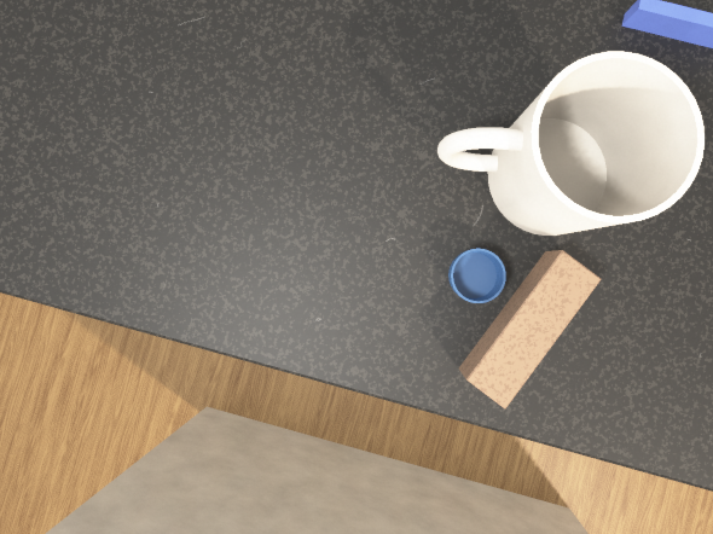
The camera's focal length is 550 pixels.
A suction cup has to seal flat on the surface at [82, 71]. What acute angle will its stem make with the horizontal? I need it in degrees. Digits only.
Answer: 90
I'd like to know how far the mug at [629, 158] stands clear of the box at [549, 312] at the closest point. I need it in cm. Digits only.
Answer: 1
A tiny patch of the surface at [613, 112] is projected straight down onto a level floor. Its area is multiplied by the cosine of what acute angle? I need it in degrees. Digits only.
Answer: 90
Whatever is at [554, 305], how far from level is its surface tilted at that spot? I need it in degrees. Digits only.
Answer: 0
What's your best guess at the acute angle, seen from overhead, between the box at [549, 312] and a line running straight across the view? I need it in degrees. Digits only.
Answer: 53
